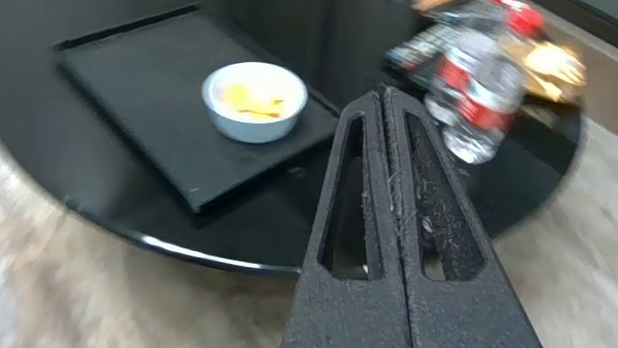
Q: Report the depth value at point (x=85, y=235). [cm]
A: 106.2 centimeters
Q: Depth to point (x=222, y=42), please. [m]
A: 0.824 meters
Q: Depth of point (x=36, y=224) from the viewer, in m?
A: 1.070 meters
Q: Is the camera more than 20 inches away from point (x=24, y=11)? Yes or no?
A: Yes
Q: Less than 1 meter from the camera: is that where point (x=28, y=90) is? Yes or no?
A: Yes
